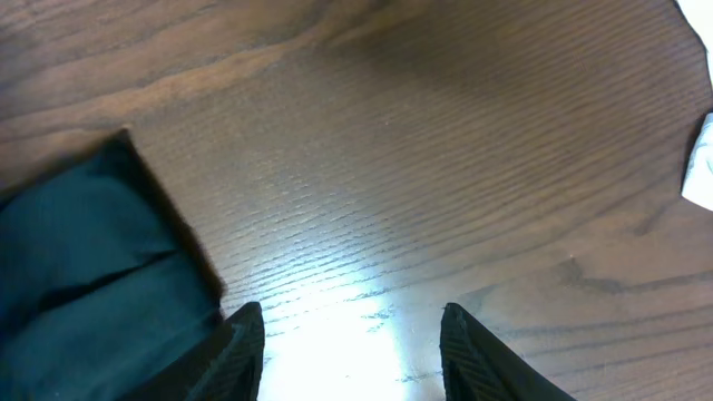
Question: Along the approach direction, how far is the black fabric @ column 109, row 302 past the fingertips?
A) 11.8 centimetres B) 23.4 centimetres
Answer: A

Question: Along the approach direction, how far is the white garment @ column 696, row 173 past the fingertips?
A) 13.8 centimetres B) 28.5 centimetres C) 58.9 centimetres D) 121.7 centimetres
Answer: A

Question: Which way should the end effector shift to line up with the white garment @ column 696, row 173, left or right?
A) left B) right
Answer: B

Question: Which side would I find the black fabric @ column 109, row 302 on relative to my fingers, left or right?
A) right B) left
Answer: B

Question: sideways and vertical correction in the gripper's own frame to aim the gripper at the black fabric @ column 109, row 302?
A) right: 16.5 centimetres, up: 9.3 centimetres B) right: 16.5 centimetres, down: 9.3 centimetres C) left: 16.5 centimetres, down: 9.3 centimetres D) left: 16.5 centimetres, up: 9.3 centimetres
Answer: C

